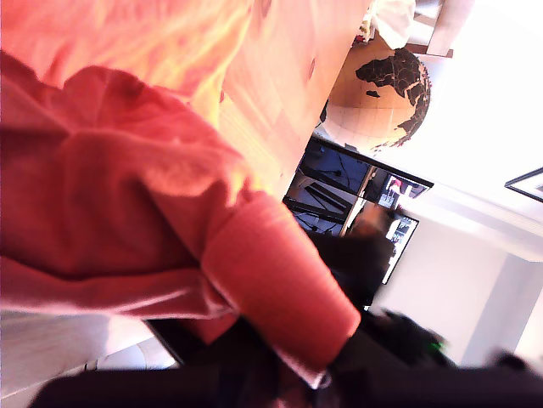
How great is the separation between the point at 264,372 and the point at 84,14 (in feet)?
0.500

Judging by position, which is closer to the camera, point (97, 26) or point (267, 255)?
point (267, 255)

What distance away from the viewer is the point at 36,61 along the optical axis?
5.52 inches

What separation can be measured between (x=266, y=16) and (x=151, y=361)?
34.2 cm

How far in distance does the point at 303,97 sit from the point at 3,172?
418mm

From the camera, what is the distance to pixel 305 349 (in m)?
0.089

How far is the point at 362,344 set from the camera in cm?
8.7

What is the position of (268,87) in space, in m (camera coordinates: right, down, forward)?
(-0.013, -0.122, 0.379)

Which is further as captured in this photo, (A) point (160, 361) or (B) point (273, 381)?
(A) point (160, 361)

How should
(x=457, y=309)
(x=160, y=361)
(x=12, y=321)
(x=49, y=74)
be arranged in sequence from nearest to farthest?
(x=49, y=74)
(x=12, y=321)
(x=160, y=361)
(x=457, y=309)

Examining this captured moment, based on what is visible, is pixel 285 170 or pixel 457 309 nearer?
pixel 285 170

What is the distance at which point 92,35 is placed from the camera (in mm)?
161

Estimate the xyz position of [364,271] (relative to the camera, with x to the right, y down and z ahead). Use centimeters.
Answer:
(3.8, 2.7, 17.5)

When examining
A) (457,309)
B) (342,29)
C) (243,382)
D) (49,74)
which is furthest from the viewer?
(457,309)

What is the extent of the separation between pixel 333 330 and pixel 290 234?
0.025 meters

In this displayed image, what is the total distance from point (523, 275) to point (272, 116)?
3.098 metres

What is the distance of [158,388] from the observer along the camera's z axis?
5.5 cm

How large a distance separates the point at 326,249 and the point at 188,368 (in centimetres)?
13.0

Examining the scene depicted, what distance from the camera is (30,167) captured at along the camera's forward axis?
13.5 cm

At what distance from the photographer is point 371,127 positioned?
80.6cm

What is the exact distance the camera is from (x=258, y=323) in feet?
0.310

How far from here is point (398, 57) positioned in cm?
78.8

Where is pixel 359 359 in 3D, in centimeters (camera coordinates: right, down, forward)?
(1.6, 3.1, 8.1)
